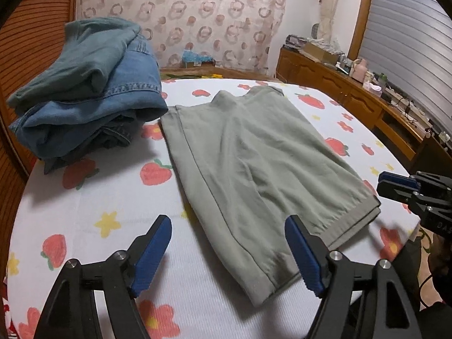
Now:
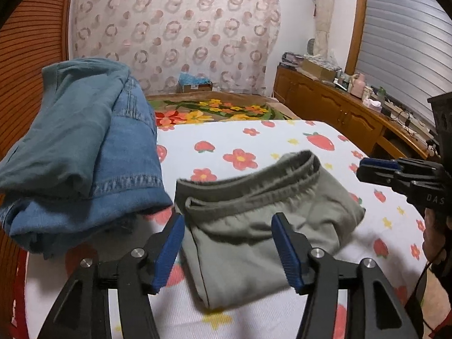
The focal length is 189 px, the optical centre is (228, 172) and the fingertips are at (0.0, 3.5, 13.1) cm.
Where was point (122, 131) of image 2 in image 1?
[134, 59]
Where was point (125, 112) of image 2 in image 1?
[136, 49]
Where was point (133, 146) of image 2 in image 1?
[141, 67]
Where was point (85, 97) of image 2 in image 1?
[104, 39]
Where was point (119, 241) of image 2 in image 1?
[117, 155]
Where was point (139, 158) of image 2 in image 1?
[145, 74]
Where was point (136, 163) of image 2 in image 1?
[142, 76]
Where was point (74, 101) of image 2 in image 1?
[95, 41]
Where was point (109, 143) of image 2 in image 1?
[122, 65]
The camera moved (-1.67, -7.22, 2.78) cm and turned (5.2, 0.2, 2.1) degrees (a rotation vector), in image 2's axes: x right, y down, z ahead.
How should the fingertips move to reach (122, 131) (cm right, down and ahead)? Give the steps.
In image 1: (134, 59)
Lens distortion: too large to triangulate
Depth by eye ≈ 14.7 cm
Right of the camera ≈ -9.5 cm
Down from the camera ≈ -3.7 cm
Offset = (right, down, depth) - fingertips = (-9.5, -3.7, 14.7) - (0.0, 3.5, 13.1) = (-9.5, -7.2, 1.6) cm
If I closed now, would that point be between the fingertips? no
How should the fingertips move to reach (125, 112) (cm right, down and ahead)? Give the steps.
In image 1: (136, 49)
Lens distortion: too large to triangulate
Depth by eye ≈ 16.0 cm
Right of the camera ≈ -10.2 cm
Down from the camera ≈ -6.0 cm
Offset = (right, down, depth) - fingertips = (-10.2, -6.0, 16.0) - (0.0, 3.5, 13.1) = (-10.2, -9.5, 2.9) cm
If I closed now, would that point be between the fingertips? no
